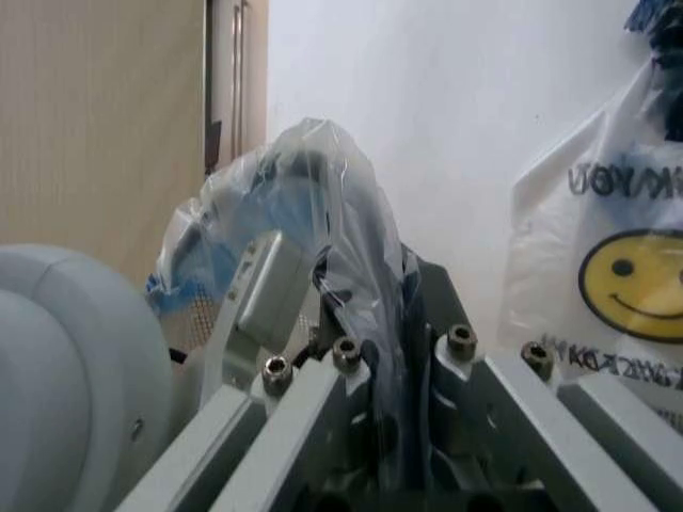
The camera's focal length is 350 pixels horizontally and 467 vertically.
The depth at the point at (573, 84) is 404mm.
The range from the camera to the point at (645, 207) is 357mm.
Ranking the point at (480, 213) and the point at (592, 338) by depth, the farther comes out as the point at (480, 213).
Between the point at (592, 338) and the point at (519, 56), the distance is 276mm.
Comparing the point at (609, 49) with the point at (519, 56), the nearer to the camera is the point at (609, 49).
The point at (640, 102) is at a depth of 354mm.
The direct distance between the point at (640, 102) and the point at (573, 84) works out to 69mm.
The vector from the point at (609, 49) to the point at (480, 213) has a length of 194mm.
